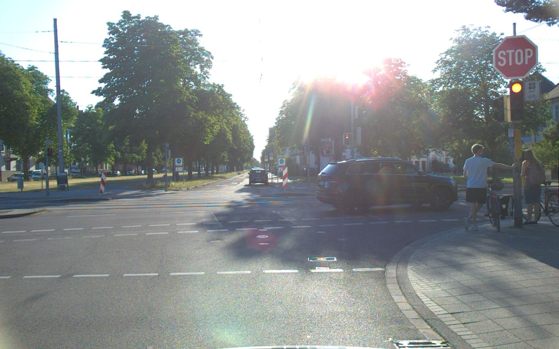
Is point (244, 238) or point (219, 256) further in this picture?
point (244, 238)

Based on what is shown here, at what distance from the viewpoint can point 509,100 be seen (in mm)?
34492

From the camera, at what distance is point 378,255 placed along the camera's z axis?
27.0 feet

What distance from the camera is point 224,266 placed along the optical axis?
24.4 ft

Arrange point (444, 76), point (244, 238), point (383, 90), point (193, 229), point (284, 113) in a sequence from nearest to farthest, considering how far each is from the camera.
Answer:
point (244, 238), point (193, 229), point (383, 90), point (444, 76), point (284, 113)

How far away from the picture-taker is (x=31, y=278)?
265 inches

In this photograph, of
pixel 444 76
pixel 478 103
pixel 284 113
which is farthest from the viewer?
pixel 284 113

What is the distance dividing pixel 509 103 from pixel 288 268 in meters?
31.8

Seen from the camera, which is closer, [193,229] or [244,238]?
[244,238]

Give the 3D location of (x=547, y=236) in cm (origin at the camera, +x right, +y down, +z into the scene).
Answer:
(502, 117, 894)

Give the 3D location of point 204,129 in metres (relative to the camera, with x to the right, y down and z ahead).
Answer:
(-9.24, -4.67, 54.87)

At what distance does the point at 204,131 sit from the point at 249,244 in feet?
153

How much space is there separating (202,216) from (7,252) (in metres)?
6.03

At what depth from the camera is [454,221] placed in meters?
12.5

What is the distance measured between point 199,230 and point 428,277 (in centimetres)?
629

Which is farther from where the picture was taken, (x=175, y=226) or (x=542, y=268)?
(x=175, y=226)

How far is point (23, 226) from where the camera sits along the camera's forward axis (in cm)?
1289

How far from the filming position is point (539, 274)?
20.1ft

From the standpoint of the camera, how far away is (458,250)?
819cm

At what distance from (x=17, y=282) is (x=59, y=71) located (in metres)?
30.7

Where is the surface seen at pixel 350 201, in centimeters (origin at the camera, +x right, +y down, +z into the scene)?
(199, 87, 1421)

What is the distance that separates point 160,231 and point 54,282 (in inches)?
203

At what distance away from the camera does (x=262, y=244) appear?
9511 millimetres
